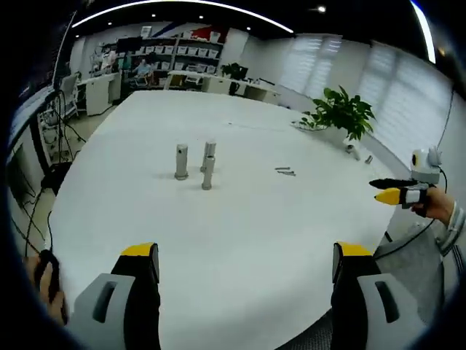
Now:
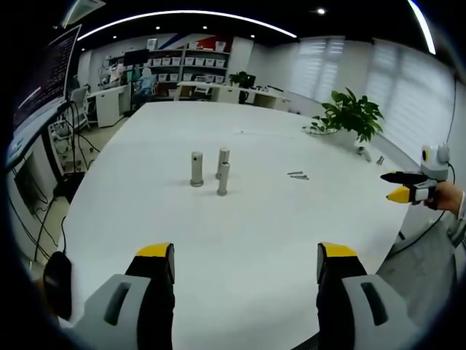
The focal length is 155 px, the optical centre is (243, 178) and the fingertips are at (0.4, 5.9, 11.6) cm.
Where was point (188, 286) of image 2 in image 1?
[174, 285]
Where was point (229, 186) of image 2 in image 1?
[215, 180]
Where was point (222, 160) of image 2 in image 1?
[207, 154]
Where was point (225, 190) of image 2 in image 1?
[209, 184]
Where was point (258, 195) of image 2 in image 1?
[243, 190]
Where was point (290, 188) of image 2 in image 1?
[276, 184]
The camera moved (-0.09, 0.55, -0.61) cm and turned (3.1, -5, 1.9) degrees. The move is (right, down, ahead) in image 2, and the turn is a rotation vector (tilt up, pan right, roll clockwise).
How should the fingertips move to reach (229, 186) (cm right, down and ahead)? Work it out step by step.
Match in image 1: (215, 180)
Lens distortion: small
Without the rotation = (215, 180) rotated by (-3.1, 5, -1.9) degrees = (229, 189)
Disparity in y = 189 − 186 = 3 px, too small to triangulate
Estimated depth ≈ 30.2 cm
Right of the camera ≈ -2.6 cm
Down from the camera ≈ 1.7 cm
Offset = (right, down, depth) − fingertips = (-2.6, 1.7, 30.2) − (0.4, 5.9, 11.6) = (-3.0, -4.2, 18.6) cm
Would closing now pinch that exact spot? no
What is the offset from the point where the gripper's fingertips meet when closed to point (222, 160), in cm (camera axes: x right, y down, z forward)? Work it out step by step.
Match in image 1: (207, 154)
Lens distortion: small
Without the rotation = (207, 154) rotated by (-3.1, 5, -1.9) degrees = (221, 164)
Disparity in y = 164 − 160 = 4 px, too small to triangulate
Estimated depth ≈ 29.2 cm
Right of the camera = (x − centre x) × depth / focal length = (222 − 243) × 29.2 / 155 = -4.0 cm
Down from the camera = (y − centre y) × depth / focal length = (160 − 178) × 29.2 / 155 = -3.4 cm
Offset = (right, down, depth) − fingertips = (-4.0, -3.4, 29.2) − (0.4, 5.9, 11.6) = (-4.4, -9.3, 17.6) cm
Would closing now pinch that exact spot? no
